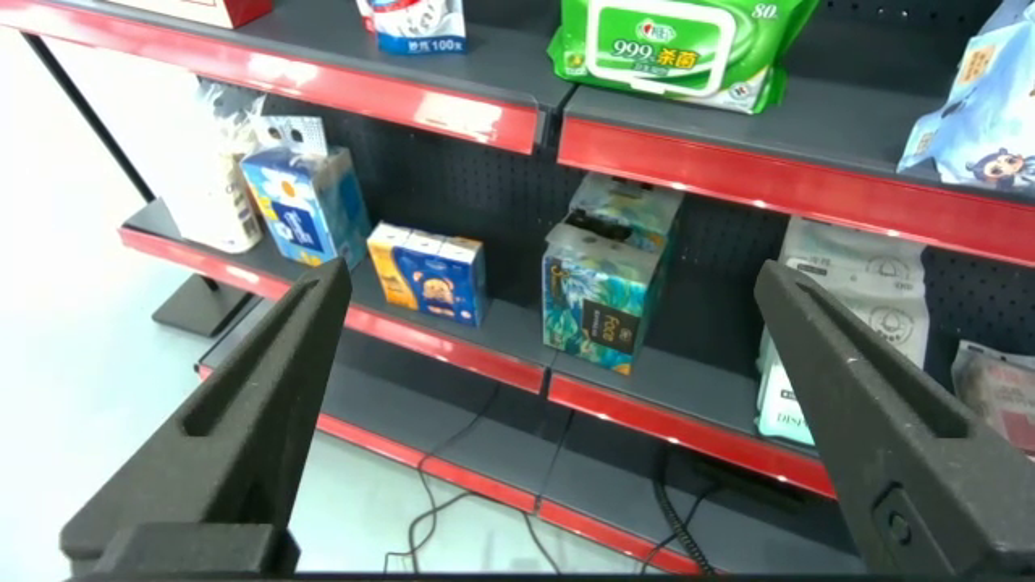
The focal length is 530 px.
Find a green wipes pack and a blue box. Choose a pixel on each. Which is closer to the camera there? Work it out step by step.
Green wipes pack: pixel (691, 50), depth ≈ 41.7 cm
Blue box: pixel (303, 186), depth ≈ 72.6 cm
Compare the depths: 41.7 < 72.6
Closer: green wipes pack
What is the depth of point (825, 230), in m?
0.72
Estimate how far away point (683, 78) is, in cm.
43.6
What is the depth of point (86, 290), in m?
1.45
